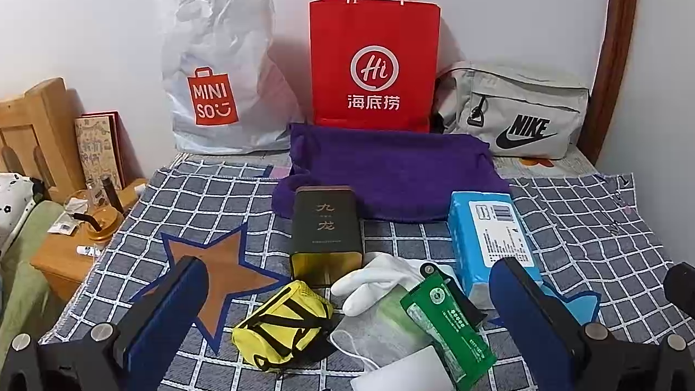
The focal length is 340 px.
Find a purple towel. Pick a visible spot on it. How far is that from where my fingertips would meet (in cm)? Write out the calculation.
Where the fingertips would meet: pixel (349, 251), depth ≈ 13.1 cm
Purple towel: pixel (394, 174), depth ≈ 57.2 cm
Ahead = object depth − fingertip depth = 57.2 − 13.1 = 44.1 cm
Right of the fingertips ≈ 7.6 cm
Down from the fingertips ≈ -1.7 cm
Straight-line distance = √(ahead² + right² + down²) = √(44.1² + 7.6² + (-1.7)²) = 44.8 cm
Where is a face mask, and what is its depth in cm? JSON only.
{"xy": [375, 336], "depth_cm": 30.3}
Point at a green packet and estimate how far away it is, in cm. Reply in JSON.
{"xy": [447, 331], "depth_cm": 29.2}
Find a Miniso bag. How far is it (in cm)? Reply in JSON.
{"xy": [218, 67], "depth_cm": 49.3}
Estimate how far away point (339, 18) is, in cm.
53.9
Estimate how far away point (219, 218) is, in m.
0.471
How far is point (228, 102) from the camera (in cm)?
52.6
